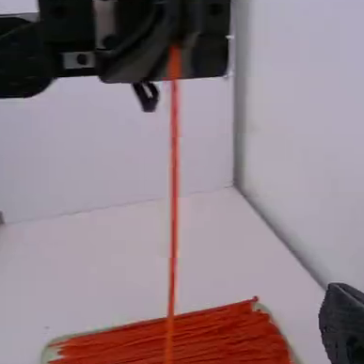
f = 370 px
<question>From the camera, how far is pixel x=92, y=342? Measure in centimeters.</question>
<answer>58.0 cm</answer>
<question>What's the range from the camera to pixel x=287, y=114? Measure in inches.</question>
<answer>30.1 in</answer>
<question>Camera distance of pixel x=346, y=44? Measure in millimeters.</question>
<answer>576 mm</answer>
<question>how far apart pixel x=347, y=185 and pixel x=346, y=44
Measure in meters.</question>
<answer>0.218 m</answer>
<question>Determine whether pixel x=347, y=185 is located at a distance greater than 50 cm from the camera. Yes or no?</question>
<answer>yes</answer>
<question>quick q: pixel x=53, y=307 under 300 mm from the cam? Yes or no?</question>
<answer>no</answer>
